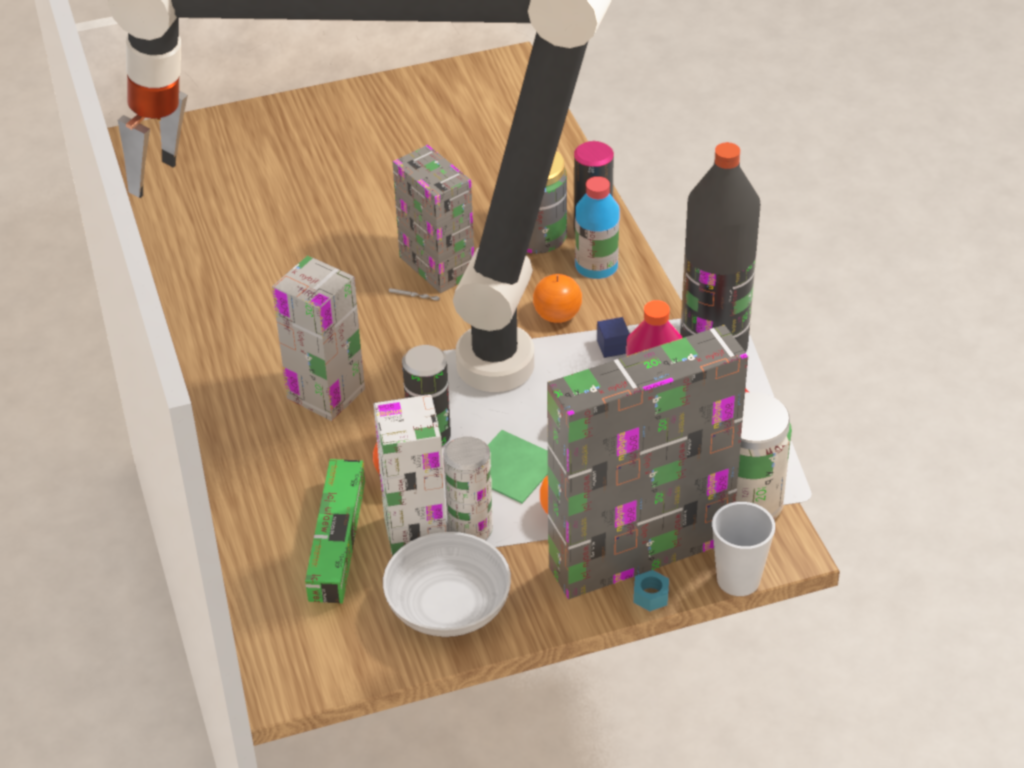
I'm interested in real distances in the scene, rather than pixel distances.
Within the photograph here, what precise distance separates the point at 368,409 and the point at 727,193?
52.0 cm

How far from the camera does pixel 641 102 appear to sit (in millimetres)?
4122

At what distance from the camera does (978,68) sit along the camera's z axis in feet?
13.733

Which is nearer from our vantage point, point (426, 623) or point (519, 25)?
point (426, 623)

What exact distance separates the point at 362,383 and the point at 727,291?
18.43 inches

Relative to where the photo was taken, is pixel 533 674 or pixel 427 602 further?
pixel 533 674

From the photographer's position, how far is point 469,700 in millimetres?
3052

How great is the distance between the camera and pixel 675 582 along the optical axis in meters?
2.302

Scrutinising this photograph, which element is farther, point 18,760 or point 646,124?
point 646,124

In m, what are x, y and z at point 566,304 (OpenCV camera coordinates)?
(0.070, -0.102, 2.580)

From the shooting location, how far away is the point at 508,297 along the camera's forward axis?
7.935 feet

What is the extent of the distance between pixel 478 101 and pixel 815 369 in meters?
0.916

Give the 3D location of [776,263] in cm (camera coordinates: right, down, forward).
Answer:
(49.3, -22.4, 375.8)

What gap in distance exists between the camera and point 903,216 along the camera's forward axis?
384.9 cm

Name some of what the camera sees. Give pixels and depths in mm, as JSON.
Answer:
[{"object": "cup", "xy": [741, 546], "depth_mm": 2216}, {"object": "cube", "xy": [612, 337], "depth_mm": 2545}]

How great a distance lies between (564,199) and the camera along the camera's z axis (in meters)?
2.674

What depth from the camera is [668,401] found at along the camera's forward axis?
2.129 meters

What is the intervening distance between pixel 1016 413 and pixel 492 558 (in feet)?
4.855
